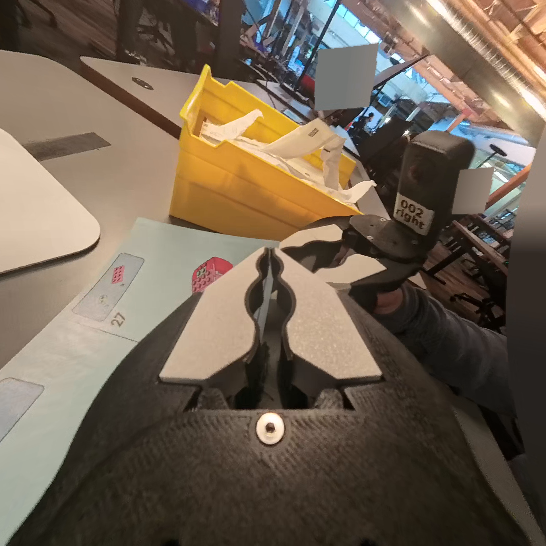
(1) What depth does the camera see the point at <299, 205> at?
Solution: Maybe 0.24 metres.
(2) Which one is deeper in the image, the point at <121, 209> or the point at <366, 122>?
Solution: The point at <366, 122>, it's more distant.
(3) The point at <470, 251> is how far from the camera?
Solution: About 2.65 metres.
(4) camera to the point at <68, 31> longer than camera to the point at <292, 57>? Write 1 for yes and 0 for no.
Solution: 0
(5) How far is it from the point at <68, 31> over to the point at <103, 260>?
Solution: About 3.33 metres.
(6) How far would I have to move to get from the point at <121, 209> to the point at <299, 205> in a straight line?
Solution: Approximately 0.17 metres.
